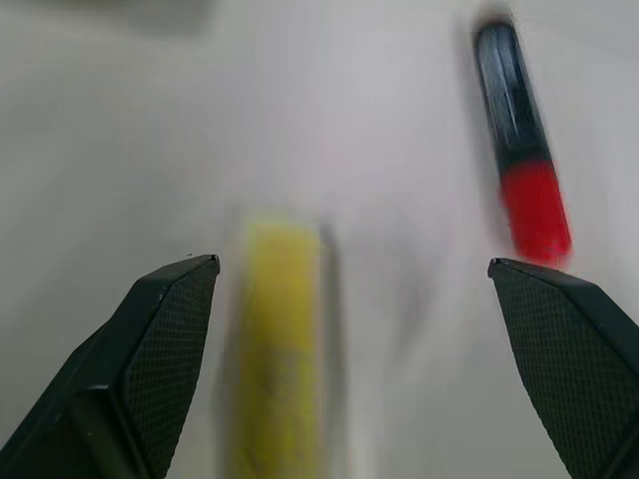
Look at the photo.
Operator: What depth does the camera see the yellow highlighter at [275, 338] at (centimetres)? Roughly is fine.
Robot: Approximately 11 centimetres.
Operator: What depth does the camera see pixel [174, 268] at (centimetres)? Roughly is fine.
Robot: Approximately 8 centimetres.
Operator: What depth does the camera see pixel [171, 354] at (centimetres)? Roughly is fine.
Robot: Approximately 7 centimetres.
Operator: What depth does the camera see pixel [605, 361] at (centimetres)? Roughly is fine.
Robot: Approximately 6 centimetres.
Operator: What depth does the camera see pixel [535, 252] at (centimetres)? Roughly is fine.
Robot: Approximately 13 centimetres.
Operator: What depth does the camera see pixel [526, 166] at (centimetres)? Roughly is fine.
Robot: Approximately 14 centimetres.
